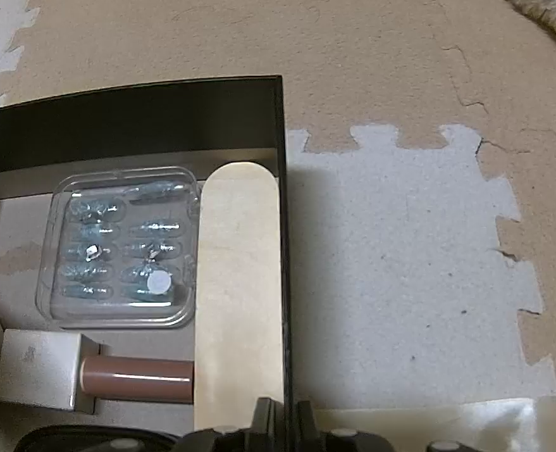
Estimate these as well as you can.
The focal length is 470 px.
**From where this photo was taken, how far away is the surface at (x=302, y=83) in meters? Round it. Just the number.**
0.25

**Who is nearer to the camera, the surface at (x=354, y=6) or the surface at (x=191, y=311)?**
surface at (x=191, y=311)

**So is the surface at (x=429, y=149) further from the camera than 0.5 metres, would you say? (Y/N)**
N.

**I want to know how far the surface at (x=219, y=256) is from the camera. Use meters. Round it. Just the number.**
0.19

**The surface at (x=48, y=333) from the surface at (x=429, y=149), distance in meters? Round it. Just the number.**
0.20

